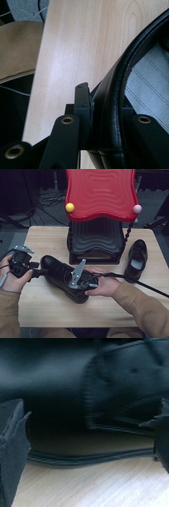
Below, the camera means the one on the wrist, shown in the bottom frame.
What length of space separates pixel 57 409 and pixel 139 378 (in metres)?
0.06

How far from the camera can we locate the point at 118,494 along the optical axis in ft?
0.89

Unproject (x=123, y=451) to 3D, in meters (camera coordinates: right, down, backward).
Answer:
(0.030, 0.022, -0.205)

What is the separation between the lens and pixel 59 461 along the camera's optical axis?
0.20 meters

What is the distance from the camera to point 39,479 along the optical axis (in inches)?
10.12

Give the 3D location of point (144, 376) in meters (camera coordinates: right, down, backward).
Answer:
(0.037, -0.029, -0.167)

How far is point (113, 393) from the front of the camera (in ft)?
0.55

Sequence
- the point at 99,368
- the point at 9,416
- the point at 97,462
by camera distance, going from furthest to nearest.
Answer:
the point at 97,462, the point at 99,368, the point at 9,416

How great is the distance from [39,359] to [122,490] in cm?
16.7

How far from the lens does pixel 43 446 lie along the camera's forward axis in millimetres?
185

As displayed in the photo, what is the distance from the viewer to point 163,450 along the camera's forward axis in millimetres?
105

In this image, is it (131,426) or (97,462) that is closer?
(131,426)

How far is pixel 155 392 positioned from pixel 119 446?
0.161 ft

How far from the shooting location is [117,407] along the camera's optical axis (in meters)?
0.17

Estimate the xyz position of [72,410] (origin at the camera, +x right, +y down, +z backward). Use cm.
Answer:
(-0.8, -0.8, -16.9)

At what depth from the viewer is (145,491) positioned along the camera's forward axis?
278 millimetres

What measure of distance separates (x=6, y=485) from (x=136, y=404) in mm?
109

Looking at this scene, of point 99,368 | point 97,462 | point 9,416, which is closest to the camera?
point 9,416

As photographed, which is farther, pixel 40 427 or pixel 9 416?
pixel 40 427

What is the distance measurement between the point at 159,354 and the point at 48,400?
0.07 m

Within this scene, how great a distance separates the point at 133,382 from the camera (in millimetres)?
167

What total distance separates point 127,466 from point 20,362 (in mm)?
168
